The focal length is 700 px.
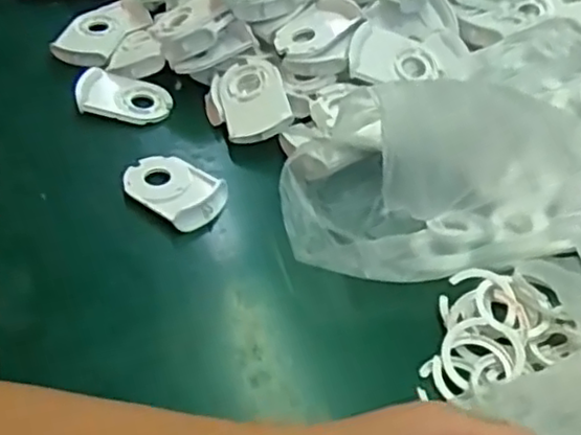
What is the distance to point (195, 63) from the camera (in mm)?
645

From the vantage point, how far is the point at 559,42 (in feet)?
2.08

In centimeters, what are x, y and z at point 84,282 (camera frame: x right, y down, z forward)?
(-14.7, 4.7, 49.0)

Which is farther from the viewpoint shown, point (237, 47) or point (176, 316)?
point (237, 47)

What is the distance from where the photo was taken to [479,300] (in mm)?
485

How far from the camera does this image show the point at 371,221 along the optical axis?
1.832ft

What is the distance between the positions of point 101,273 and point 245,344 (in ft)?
0.40

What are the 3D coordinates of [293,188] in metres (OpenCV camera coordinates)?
(0.002, -0.022, 0.540)

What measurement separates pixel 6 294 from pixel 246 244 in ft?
0.58

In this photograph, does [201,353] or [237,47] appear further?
[237,47]

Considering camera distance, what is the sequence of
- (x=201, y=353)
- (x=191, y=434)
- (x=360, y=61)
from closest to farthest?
(x=191, y=434), (x=201, y=353), (x=360, y=61)

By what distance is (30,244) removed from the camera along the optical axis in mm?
507

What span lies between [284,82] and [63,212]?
0.768 ft

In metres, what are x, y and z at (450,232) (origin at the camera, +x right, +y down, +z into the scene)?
(0.122, 0.012, 0.542)

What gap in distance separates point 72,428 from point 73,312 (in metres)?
0.14

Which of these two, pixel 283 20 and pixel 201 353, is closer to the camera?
pixel 201 353

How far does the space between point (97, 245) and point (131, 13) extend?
32.8cm

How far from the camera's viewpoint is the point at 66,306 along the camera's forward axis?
1.552 feet

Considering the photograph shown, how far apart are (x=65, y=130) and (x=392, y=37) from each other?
0.30 m

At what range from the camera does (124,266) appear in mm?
505

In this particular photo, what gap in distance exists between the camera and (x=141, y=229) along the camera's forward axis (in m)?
0.54

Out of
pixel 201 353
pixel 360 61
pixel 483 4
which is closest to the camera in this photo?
pixel 201 353

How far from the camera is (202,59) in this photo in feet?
2.11
